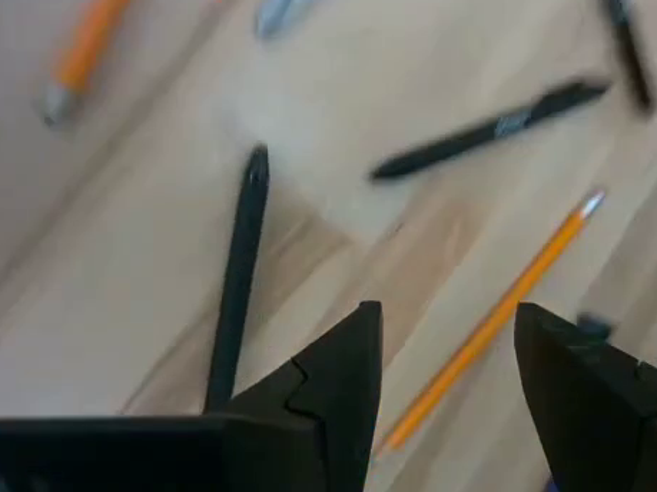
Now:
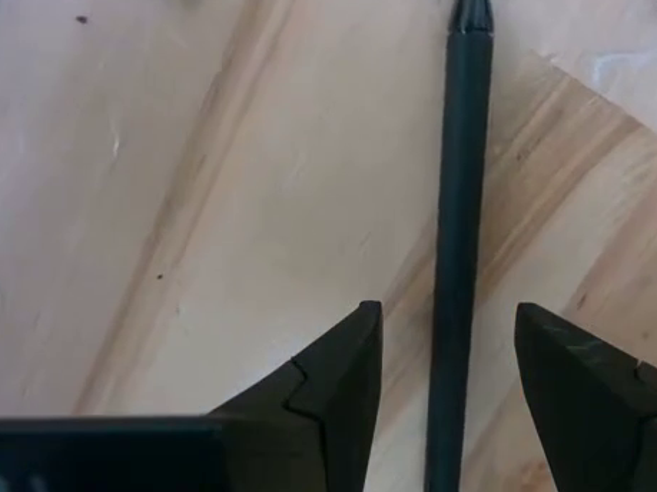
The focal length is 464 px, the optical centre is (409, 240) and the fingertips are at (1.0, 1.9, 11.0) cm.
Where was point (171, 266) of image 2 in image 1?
[2, 310]
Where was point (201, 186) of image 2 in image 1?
[44, 253]
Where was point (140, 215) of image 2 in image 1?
out of view
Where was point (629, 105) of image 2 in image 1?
[344, 228]
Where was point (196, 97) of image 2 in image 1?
[56, 192]
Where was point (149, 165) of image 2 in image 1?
[2, 232]
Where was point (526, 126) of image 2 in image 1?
[285, 234]
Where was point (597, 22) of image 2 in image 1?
[330, 183]
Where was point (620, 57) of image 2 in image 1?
[341, 203]
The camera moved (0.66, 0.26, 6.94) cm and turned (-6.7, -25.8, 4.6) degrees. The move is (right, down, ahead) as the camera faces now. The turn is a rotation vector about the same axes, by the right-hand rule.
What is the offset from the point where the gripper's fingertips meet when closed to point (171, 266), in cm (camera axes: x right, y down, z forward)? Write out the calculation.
Match in image 1: (2, 310)
Lens distortion: small
Without the rotation = (2, 310) rotated by (6.7, 25.8, -4.6) degrees = (286, 263)
Disparity in x = 286 - 171 = 115 px
Pixels from centre = 286 - 409 = -123 px
Depth = (focal length * move right - pixels from centre * move ahead) / disparity = (464 * 0.66 - (-123) * 6.94) / 115 = (306.24 - (-853.62)) / 115 = 1159.86 / 115 = 10.1 cm
Right of the camera = (x - centre x) * depth / focal length = (171 - 409) * 10.1 / 464 = -5.2 cm
Down from the camera = (y - centre y) * depth / focal length = (266 - 240) * 10.1 / 464 = 0.6 cm
From the fingertips = (right, down, depth) - fingertips = (-5.2, 0.6, 10.1) - (1.0, 1.9, 11.0) = (-6.2, -1.3, -0.9) cm
Between the fingers? no
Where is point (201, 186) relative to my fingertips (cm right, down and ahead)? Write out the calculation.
Match in image 1: (44, 253)
Lens distortion: small
Without the rotation = (44, 253) rotated by (6.7, 25.8, -4.6) degrees = (307, 217)
Disparity in x = 307 - 201 = 106 px
Pixels from centre = 307 - 409 = -102 px
Depth = (focal length * move right - pixels from centre * move ahead) / disparity = (464 * 0.66 - (-102) * 6.94) / 106 = (306.24 - (-707.88)) / 106 = 1014.12 / 106 = 9.6 cm
Right of the camera = (x - centre x) * depth / focal length = (201 - 409) * 9.6 / 464 = -4.3 cm
Down from the camera = (y - centre y) * depth / focal length = (186 - 240) * 9.6 / 464 = -1.1 cm
From the fingertips = (right, down, depth) - fingertips = (-4.3, -1.1, 9.6) - (1.0, 1.9, 11.0) = (-5.3, -3.0, -1.4) cm
Between the fingers? no
